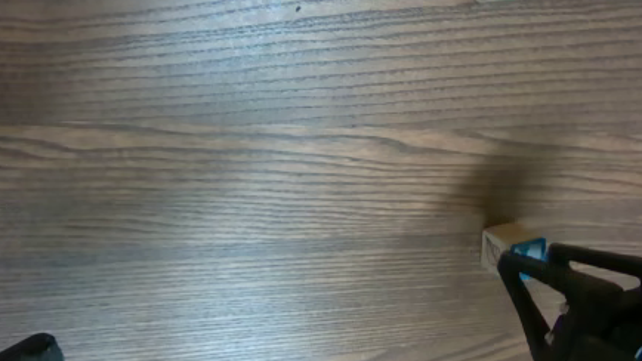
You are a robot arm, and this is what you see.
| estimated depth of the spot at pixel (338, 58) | 28.3 centimeters |
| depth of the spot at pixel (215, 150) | 27.3 centimeters |
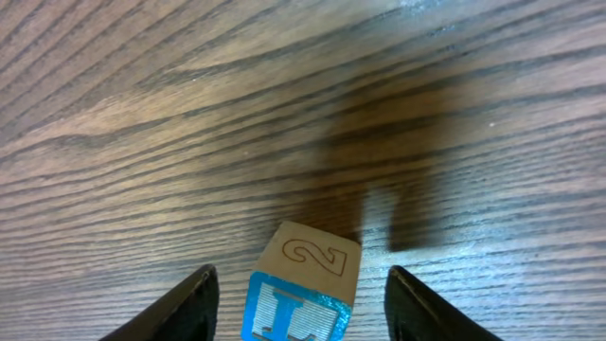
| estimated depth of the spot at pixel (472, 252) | 9.9 centimeters |
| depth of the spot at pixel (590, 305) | 9.5 centimeters |
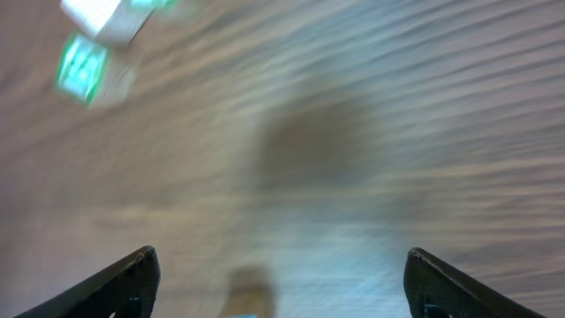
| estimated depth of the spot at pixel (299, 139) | 19.0 centimeters |
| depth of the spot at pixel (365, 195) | 18.9 centimeters |
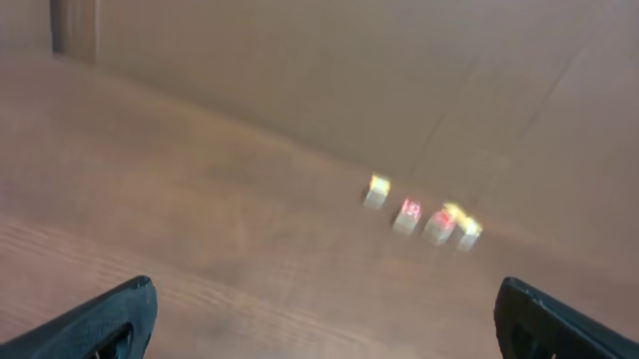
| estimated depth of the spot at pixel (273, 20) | 53.0 centimeters |
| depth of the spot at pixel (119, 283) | 26.1 centimeters |
